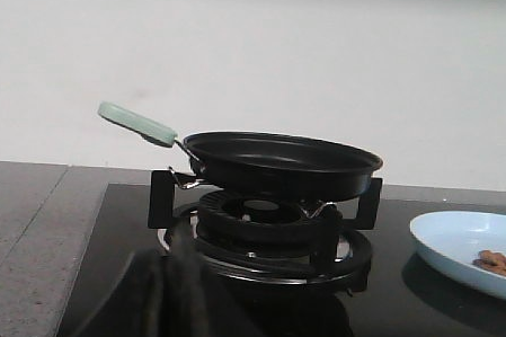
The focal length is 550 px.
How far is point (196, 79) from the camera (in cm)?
72.1
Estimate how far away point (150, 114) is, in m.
0.732
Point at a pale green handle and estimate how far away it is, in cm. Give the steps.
Pixel: (135, 122)
Opposite edges: (99, 104), (176, 143)
Size in the image = sqrt((176 - 99)^2 + (143 - 104)^2) = 86 px
True size ≈ 6.6 cm
Distance = focal length * true size / size in the image = 550 * 6.6 / 86 = 42.2 cm
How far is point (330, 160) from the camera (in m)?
0.510
